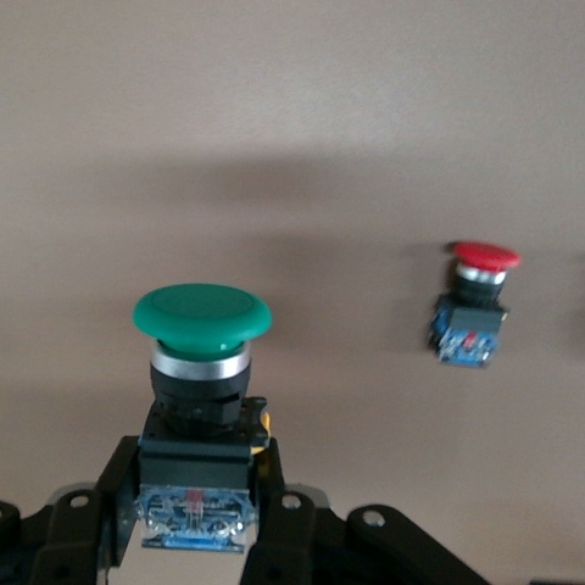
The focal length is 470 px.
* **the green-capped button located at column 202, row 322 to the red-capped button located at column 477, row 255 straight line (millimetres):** 230
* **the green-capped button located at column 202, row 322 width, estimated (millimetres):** 39
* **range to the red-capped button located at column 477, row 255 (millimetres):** 292
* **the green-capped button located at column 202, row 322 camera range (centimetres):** 13.0
